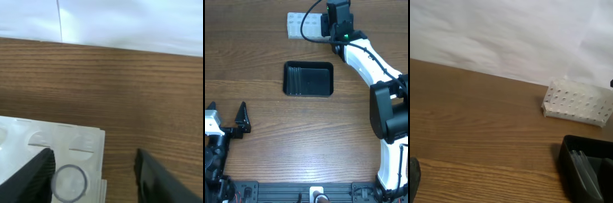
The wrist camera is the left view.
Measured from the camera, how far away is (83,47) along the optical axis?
288 millimetres

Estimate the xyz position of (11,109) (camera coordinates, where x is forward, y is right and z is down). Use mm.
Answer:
(233, -116, 10)

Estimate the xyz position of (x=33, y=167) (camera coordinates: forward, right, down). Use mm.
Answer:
(74, -28, 27)

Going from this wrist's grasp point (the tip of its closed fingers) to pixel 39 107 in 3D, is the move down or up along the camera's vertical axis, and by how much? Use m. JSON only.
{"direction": "up", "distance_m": 0.022}

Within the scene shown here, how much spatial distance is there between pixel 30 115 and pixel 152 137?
157 millimetres

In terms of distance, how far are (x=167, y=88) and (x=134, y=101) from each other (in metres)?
0.056

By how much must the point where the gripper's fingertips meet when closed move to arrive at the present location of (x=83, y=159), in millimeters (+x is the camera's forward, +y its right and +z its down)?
(33, -10, 11)

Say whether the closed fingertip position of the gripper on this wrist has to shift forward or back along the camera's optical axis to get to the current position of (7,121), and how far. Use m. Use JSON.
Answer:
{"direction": "forward", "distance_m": 0.036}

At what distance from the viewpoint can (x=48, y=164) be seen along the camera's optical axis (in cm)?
8.6

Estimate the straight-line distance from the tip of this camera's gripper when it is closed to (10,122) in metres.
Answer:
0.075

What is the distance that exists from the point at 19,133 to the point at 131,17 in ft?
0.656

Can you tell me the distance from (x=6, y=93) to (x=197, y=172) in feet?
0.854

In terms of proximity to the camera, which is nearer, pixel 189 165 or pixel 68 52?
pixel 189 165

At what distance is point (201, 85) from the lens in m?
0.275

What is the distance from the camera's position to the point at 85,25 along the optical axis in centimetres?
25.7

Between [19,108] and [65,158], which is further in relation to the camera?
[19,108]

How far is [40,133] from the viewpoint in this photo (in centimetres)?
13.2

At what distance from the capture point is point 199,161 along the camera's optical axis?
226mm

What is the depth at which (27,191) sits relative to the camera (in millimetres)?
65

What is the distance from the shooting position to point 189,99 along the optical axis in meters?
0.263

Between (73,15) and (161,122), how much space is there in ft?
0.600

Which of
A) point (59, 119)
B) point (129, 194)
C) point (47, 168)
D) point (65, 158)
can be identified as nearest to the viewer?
point (47, 168)

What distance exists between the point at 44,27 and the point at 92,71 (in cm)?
9.3

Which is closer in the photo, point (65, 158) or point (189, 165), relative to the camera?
point (65, 158)

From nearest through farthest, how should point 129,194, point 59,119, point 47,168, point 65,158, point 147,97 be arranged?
point 47,168, point 65,158, point 129,194, point 59,119, point 147,97

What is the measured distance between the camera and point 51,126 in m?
0.134

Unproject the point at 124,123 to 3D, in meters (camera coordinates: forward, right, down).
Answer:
(0.239, 0.030, 0.028)
